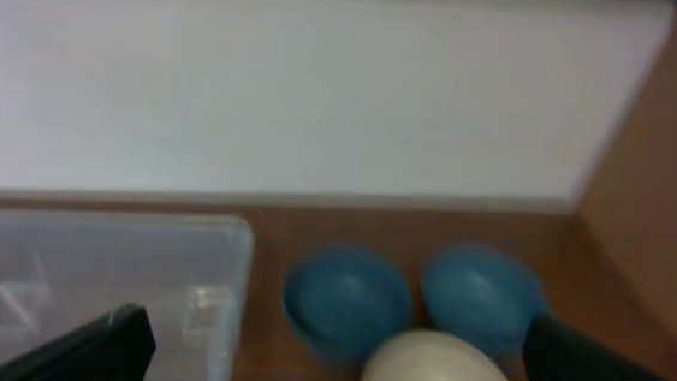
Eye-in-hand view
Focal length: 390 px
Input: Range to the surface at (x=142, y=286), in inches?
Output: 21.5 inches.
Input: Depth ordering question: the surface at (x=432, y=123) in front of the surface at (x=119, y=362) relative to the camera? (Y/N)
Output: N.
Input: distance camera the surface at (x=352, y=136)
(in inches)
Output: 25.2 inches.
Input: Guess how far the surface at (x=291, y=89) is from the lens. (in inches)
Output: 23.0 inches.
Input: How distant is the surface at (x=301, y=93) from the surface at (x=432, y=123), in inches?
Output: 8.5 inches.
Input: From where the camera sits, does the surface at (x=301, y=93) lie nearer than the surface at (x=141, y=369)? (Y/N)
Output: N.
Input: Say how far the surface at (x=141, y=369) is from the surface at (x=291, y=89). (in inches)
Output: 20.8 inches.
